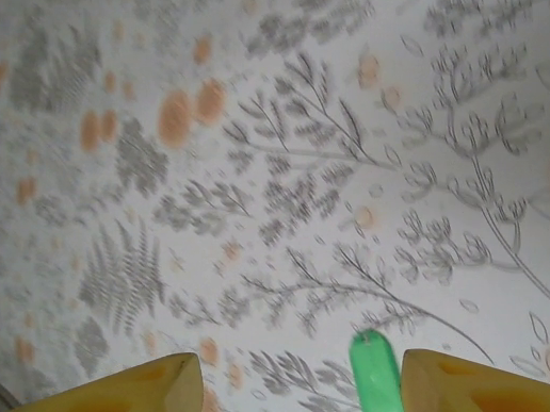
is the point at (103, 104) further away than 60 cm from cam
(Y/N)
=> N
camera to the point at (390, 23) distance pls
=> About 18 cm
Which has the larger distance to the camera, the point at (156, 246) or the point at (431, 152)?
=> The point at (156, 246)
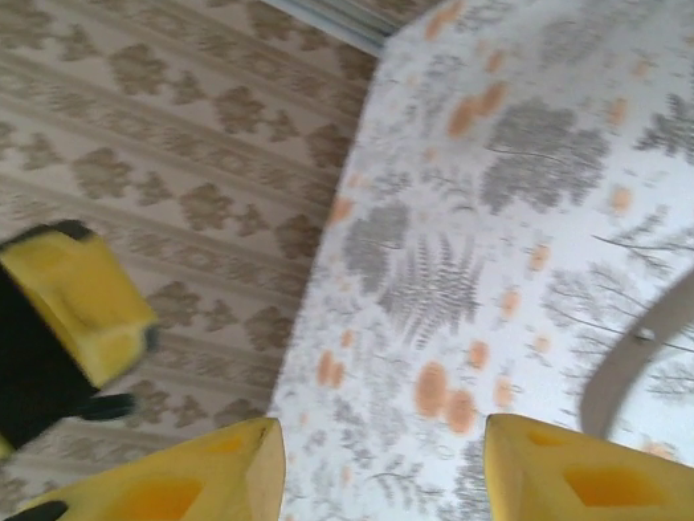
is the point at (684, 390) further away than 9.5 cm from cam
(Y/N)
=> Y
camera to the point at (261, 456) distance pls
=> About 8 cm
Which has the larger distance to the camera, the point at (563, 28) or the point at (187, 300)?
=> The point at (187, 300)
